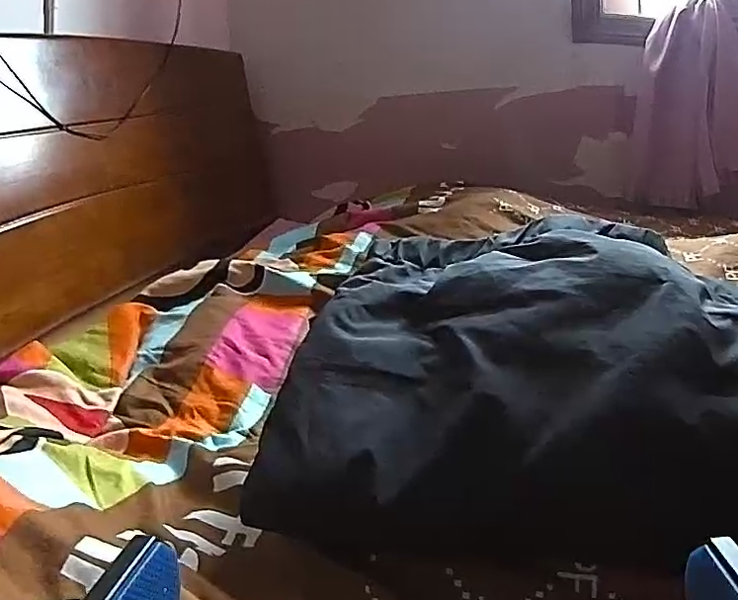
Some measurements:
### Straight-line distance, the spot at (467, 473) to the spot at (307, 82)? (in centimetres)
I'd say 145.5 centimetres.

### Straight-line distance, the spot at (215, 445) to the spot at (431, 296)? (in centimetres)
I'd say 26.6 centimetres.

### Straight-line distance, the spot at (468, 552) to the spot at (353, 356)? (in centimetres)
I'd say 14.4 centimetres.

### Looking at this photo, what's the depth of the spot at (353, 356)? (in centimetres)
I'd say 39.4 centimetres.

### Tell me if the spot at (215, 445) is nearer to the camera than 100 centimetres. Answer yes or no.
Yes.

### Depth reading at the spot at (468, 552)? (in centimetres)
Depth: 32.8 centimetres.

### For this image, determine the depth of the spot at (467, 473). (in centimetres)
About 32.1 centimetres.

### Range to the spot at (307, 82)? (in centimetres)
158.4 centimetres.

